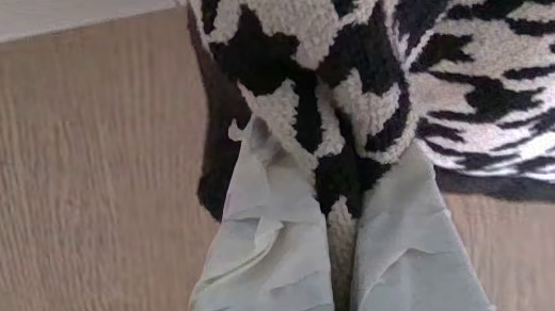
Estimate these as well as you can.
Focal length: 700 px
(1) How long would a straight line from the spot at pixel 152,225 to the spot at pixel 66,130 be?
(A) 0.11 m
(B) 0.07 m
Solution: (B)
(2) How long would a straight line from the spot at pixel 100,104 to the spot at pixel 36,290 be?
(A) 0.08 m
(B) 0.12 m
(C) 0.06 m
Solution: (A)
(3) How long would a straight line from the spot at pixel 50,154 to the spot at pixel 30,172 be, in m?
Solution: 0.01 m
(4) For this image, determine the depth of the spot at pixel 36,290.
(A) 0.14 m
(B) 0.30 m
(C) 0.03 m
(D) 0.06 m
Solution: (B)
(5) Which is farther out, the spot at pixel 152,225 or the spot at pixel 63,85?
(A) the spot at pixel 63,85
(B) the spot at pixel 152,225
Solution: (B)
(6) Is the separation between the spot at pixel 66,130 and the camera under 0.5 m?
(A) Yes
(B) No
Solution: (A)
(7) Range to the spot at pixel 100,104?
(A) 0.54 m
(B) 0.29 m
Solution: (B)
